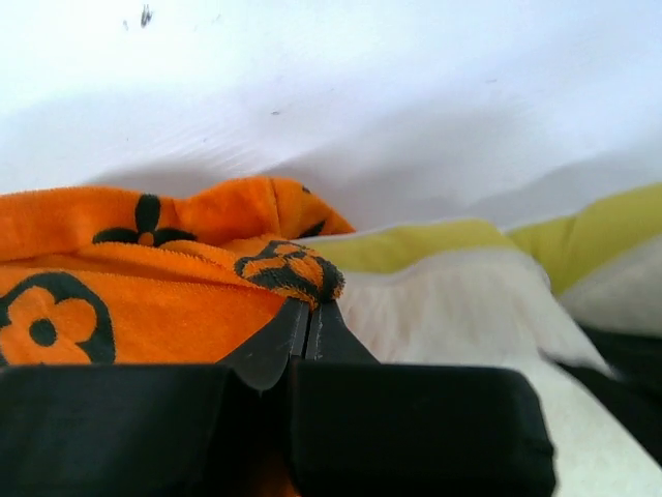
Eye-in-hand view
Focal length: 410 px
the surface at (361, 357) vs the surface at (618, 173) farther ... The surface at (618, 173).
estimated 3D distance, the surface at (336, 106) to the surface at (194, 119) ... 4.2 in.
viewer distance to the surface at (336, 106) ... 11.9 in.
viewer distance to the surface at (456, 91) ... 12.0 in.
